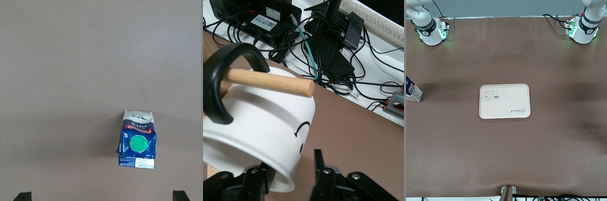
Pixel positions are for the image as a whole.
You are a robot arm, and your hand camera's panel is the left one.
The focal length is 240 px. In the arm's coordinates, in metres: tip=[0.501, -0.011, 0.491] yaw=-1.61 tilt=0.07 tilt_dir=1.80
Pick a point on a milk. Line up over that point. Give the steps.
Milk: at (137, 140)
Spot straight below the gripper: (123, 106)
Error right in the image: about 0.031 m
Error up in the image: about -0.040 m
Image right, in the arm's axes = (cos(yaw), sin(yaw)) = (cos(-1.61), sin(-1.61)) = (-0.039, -0.999)
Image up, in the arm's axes = (-sin(yaw), cos(yaw)) = (0.999, -0.039)
Move = error right * image right + error up * image up = 0.031 * (-0.039, -0.999) + (-0.040) * (0.999, -0.039) = (-0.041, -0.029) m
New position = tip + move = (0.501, -0.011) + (-0.041, -0.029) = (0.460, -0.040) m
Distance to move = sqrt((-0.041)^2 + (-0.029)^2) = 0.050 m
Already lined up (within 0.02 m)? 0.050 >= 0.02, so no
